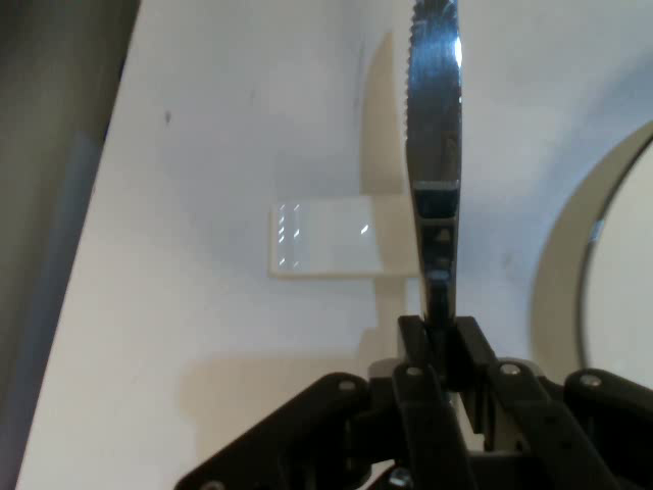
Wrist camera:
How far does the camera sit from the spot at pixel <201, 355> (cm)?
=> 26.3cm
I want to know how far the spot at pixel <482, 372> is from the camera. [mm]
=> 144mm
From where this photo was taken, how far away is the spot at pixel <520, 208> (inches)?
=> 9.8in
